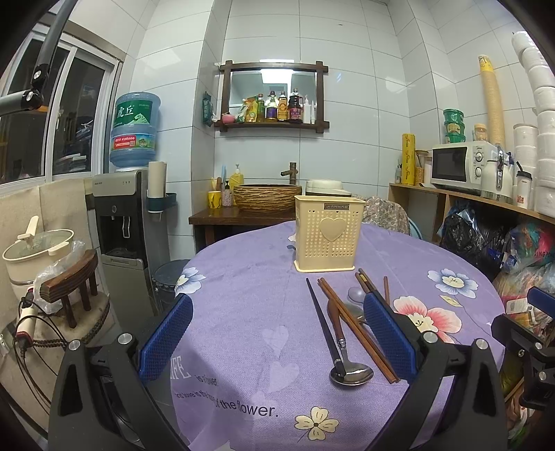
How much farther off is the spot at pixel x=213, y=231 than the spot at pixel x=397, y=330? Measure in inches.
39.3 inches
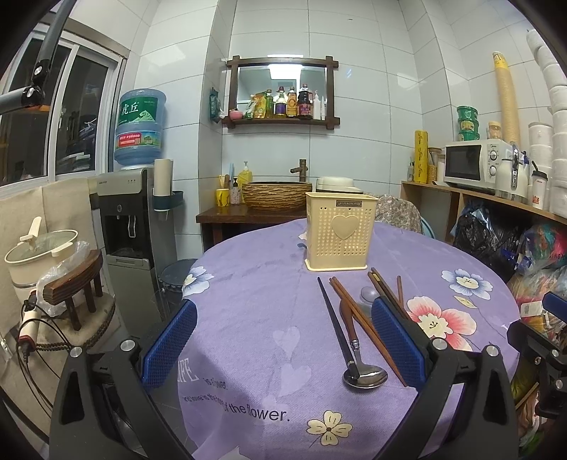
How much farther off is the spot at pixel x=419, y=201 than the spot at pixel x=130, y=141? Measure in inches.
26.8 inches
